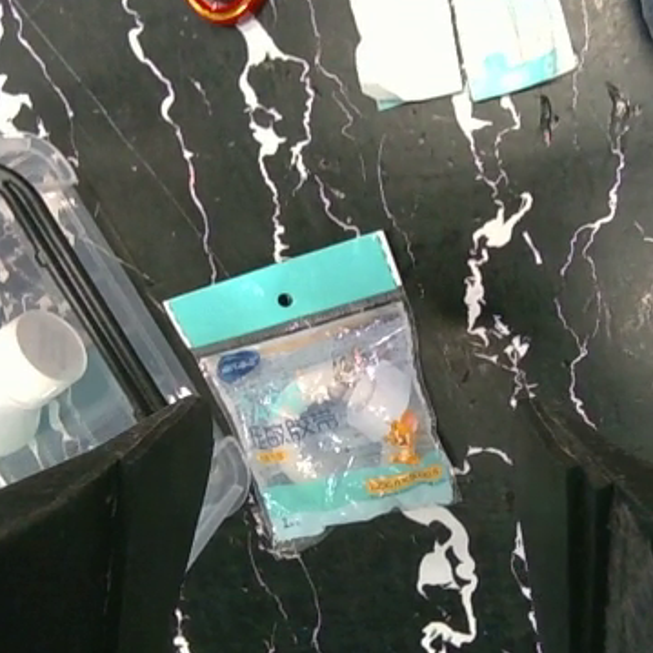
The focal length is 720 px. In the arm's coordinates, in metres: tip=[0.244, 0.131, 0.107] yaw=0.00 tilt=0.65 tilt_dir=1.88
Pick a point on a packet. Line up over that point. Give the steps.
Packet: at (299, 341)
Spot straight below the gripper: (434, 306)
Error right in the picture: about -0.045 m
Error up in the picture: about -0.013 m
Picture right, in the arm's axes = (cos(yaw), sin(yaw)) = (cos(0.00), sin(0.00)) = (1.000, 0.000)
Picture up, in the arm's axes = (-sin(yaw), cos(yaw)) = (0.000, 1.000)
Move = error right * picture right + error up * picture up = -0.045 * (1.000, 0.000) + (-0.013) * (0.000, 1.000) = (-0.045, -0.013) m
Goal = tip + move = (0.244, 0.131) + (-0.045, -0.013) = (0.199, 0.118) m
Length of the move = sqrt((-0.045)^2 + (-0.013)^2) = 0.047 m
Already lined up (within 0.02 m)? 0.047 >= 0.02, so no
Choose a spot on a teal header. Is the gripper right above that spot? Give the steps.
Teal header: at (351, 271)
Spot straight below the gripper: (434, 306)
Error right in the picture: about -0.026 m
Error up in the picture: about 0.012 m
Picture right, in the arm's axes = (cos(yaw), sin(yaw)) = (cos(0.00), sin(0.00)) = (1.000, 0.000)
Picture up, in the arm's axes = (-sin(yaw), cos(yaw)) = (0.000, 1.000)
Move = error right * picture right + error up * picture up = -0.026 * (1.000, 0.000) + 0.012 * (0.000, 1.000) = (-0.026, 0.012) m
Goal = tip + move = (0.244, 0.131) + (-0.026, 0.012) = (0.218, 0.143) m
Length of the move = sqrt((-0.026)^2 + 0.012^2) = 0.029 m
Lined up (within 0.02 m)? 0.029 >= 0.02, so no
